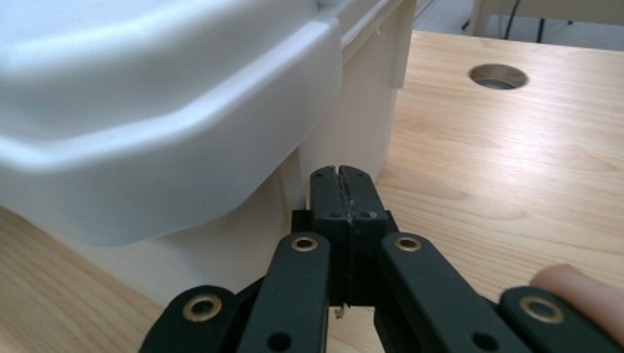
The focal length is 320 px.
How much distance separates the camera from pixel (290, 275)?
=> It's roughly 62 millimetres from the lens.
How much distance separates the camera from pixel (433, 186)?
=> It's roughly 207 millimetres from the lens.
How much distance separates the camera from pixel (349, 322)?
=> It's roughly 149 millimetres from the lens.
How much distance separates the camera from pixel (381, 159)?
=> It's roughly 213 millimetres from the lens.
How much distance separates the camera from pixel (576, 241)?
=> It's roughly 169 millimetres from the lens.
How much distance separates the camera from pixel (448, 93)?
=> It's roughly 281 millimetres from the lens.
